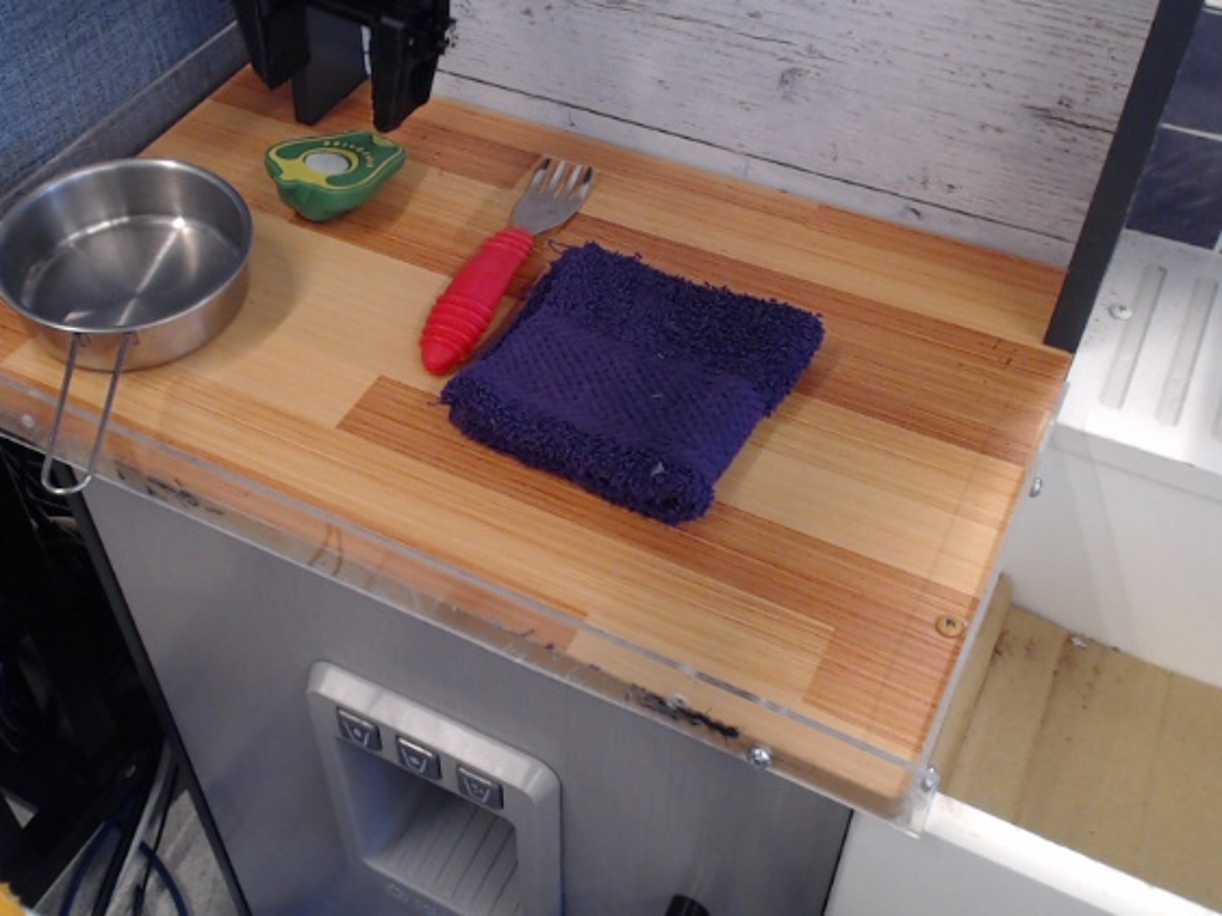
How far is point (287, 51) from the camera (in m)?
0.526
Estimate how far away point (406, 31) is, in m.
0.471
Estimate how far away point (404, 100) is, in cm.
49.5
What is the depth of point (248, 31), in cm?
51.0
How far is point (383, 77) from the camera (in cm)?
48.8
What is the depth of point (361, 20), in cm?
48.9
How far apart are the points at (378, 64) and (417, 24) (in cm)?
2.1
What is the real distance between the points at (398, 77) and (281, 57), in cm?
6.7
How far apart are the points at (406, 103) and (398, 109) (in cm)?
1.4
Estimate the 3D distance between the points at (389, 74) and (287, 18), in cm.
6.2
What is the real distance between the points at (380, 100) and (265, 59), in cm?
5.4
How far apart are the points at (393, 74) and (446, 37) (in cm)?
2.4
